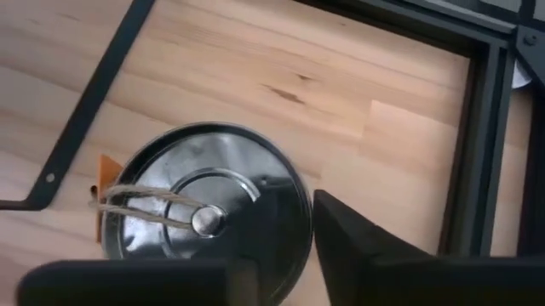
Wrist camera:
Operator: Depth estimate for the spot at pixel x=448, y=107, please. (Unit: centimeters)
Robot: Roughly 22.0 centimeters from the viewpoint.
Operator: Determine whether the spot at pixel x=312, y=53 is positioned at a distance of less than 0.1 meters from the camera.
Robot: nope
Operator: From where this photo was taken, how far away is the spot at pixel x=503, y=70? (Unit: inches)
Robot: Roughly 8.3 inches.
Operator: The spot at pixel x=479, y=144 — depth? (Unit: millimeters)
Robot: It's 196 millimeters away.
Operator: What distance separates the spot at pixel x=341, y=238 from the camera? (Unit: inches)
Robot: The spot at pixel x=341, y=238 sits about 3.0 inches away.
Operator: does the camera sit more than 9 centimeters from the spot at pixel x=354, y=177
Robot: yep
